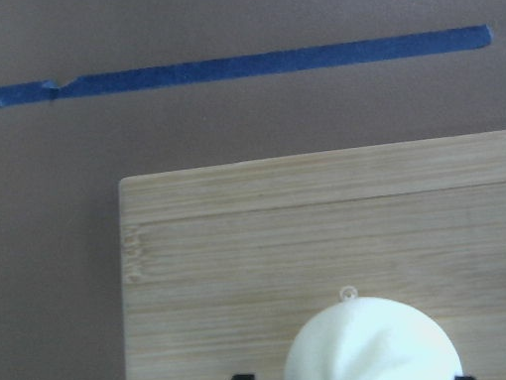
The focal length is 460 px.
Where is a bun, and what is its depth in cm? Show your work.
Pixel: (373, 342)
Edge pixels: (296, 336), (447, 336)
Size in pixels = 447 - 296 = 151 px
Actual size ≈ 5.0 cm
Depth = focal length · actual size / size in pixels = 460 · 5.0 / 151 = 15.2 cm
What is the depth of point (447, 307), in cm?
16.7
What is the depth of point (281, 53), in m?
0.20
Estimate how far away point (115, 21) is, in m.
0.21
